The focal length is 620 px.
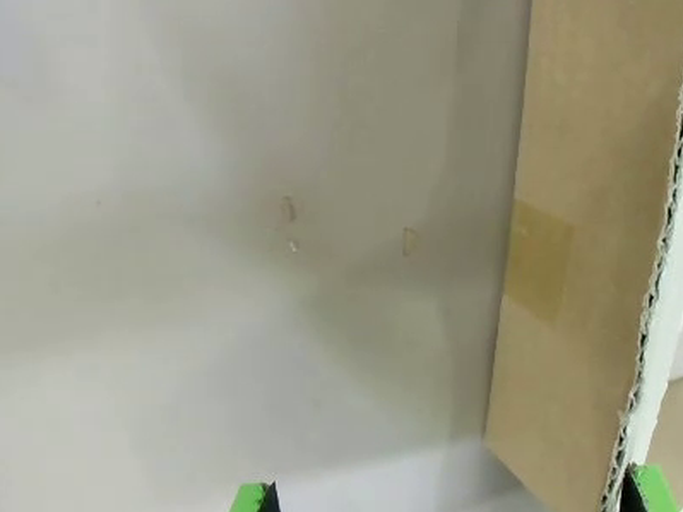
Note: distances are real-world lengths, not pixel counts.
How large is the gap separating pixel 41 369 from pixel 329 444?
0.456 feet

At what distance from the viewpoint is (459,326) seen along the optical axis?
0.967 feet

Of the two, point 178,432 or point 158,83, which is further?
point 178,432

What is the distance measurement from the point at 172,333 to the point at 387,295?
3.74 inches

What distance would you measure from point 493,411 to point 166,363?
17.1cm

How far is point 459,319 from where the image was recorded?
293 mm

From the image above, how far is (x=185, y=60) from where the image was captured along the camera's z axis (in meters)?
0.212

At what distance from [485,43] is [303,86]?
0.082m

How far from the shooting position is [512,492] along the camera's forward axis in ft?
1.167

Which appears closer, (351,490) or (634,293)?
(634,293)

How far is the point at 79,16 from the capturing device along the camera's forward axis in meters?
0.193

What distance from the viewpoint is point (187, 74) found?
21.4 centimetres

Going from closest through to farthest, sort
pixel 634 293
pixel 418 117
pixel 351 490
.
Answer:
pixel 634 293 < pixel 418 117 < pixel 351 490

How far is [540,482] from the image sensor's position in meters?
0.278

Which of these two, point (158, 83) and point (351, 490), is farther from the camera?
point (351, 490)

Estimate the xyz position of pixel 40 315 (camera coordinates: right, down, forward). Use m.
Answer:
(-0.117, 0.021, 0.221)

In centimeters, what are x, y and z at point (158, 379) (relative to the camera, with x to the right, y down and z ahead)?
(-7.7, 5.0, 24.8)

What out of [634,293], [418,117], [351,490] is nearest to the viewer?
[634,293]

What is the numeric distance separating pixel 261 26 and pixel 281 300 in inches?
4.32

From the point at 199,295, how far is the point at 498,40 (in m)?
0.165

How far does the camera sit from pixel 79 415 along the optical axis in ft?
0.786

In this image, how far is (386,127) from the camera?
0.248 meters

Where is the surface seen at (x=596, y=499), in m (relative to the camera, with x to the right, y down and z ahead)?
(0.107, 0.102, 0.232)
